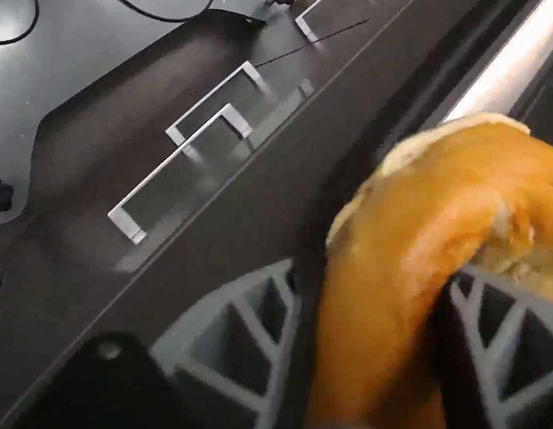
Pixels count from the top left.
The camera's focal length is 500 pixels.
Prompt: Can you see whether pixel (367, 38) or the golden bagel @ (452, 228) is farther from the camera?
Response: pixel (367, 38)

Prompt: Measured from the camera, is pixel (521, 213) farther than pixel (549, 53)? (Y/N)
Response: N

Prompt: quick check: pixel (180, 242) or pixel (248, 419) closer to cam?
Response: pixel (248, 419)

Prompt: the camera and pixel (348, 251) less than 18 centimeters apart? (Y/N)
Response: Y

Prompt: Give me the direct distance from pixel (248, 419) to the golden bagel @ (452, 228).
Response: 5.5 centimeters

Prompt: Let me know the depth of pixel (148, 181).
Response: 34.3 centimeters

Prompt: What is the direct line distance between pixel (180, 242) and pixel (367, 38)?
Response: 15.7 centimeters

